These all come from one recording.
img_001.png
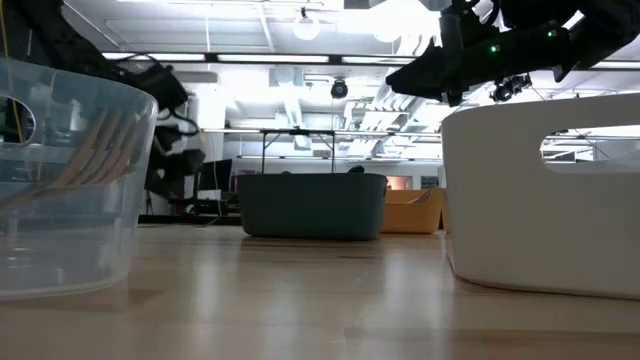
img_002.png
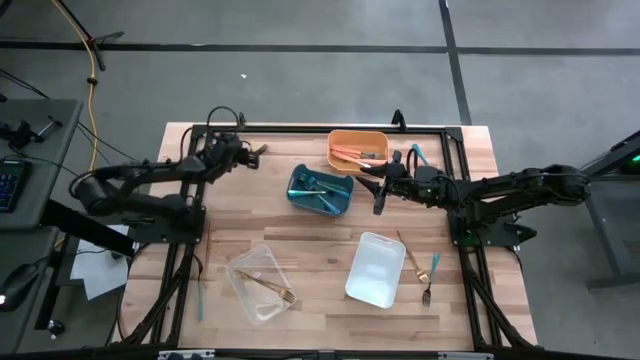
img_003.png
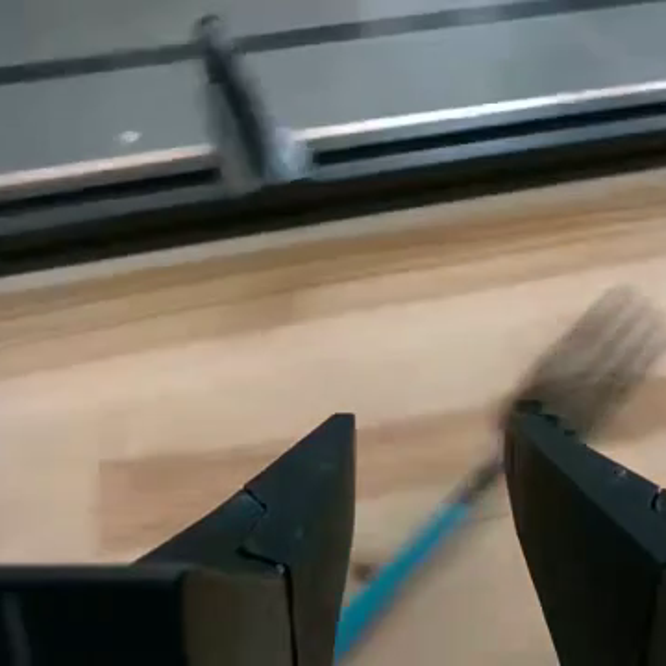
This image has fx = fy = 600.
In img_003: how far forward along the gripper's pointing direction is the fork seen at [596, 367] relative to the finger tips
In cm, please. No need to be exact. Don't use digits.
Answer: Seven centimetres
